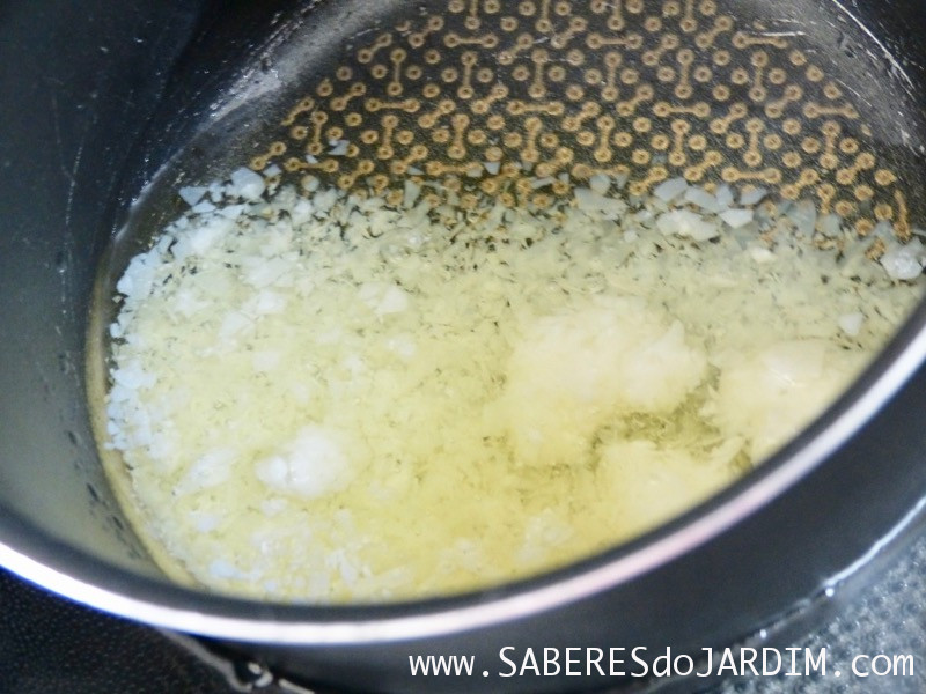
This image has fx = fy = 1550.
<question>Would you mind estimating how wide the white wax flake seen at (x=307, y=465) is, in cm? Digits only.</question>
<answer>1.6</answer>
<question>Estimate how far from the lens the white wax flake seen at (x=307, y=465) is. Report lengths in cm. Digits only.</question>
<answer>27.1</answer>
